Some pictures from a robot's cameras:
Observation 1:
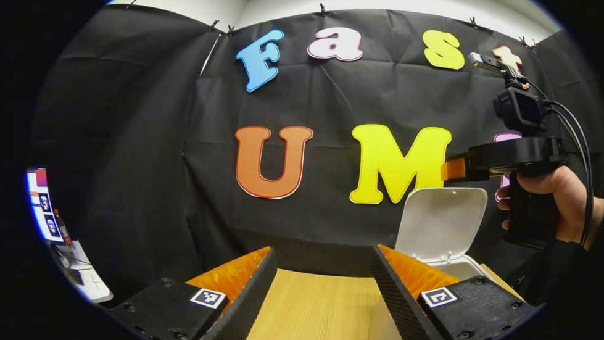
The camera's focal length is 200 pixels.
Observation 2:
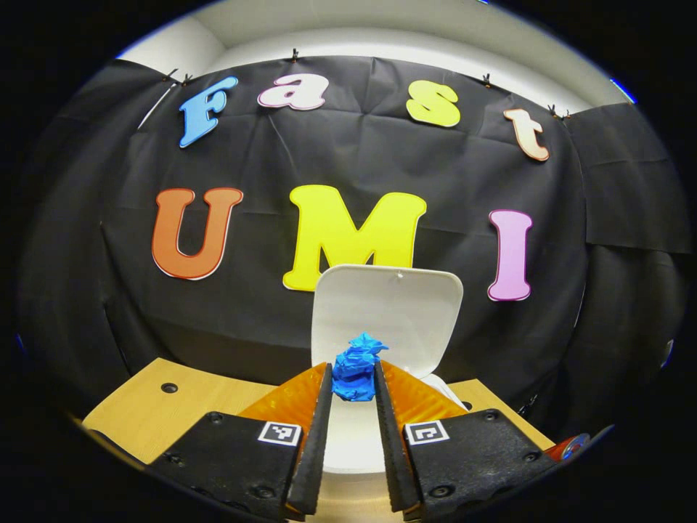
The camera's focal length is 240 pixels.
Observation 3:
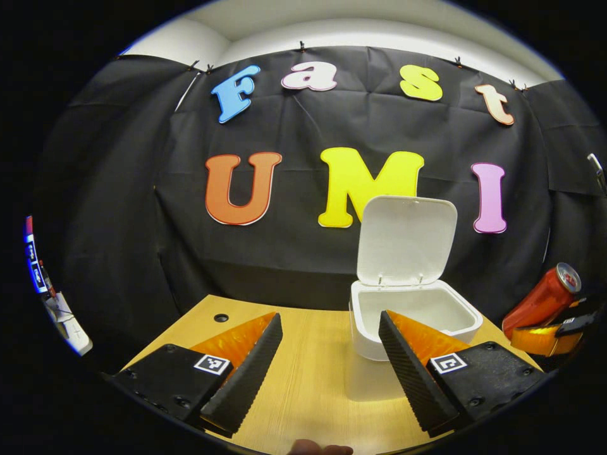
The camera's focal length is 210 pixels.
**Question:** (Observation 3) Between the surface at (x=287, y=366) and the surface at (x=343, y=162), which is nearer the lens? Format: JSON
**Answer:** {"answer": "surface at (x=287, y=366)"}

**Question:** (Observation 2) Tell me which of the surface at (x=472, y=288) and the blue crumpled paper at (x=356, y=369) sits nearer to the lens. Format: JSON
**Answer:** {"answer": "blue crumpled paper at (x=356, y=369)"}

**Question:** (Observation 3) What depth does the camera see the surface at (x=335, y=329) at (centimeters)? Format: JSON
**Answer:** {"answer_cm": 56.4}

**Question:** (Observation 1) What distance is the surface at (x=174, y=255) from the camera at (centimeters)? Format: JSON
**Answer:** {"answer_cm": 60.7}

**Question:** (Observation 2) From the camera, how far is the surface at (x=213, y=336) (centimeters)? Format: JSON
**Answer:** {"answer_cm": 54.0}

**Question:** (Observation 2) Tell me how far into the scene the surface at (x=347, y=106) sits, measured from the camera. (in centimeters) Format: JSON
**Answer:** {"answer_cm": 53.9}

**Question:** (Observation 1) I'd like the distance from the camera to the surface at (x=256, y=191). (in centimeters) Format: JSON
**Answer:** {"answer_cm": 69.0}

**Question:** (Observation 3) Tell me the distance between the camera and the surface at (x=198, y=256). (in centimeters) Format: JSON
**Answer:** {"answer_cm": 70.7}

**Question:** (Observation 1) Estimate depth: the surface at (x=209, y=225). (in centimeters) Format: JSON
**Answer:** {"answer_cm": 72.5}

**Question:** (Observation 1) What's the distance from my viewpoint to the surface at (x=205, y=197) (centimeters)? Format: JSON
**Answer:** {"answer_cm": 71.9}

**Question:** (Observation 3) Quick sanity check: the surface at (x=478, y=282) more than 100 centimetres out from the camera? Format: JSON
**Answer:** {"answer": false}

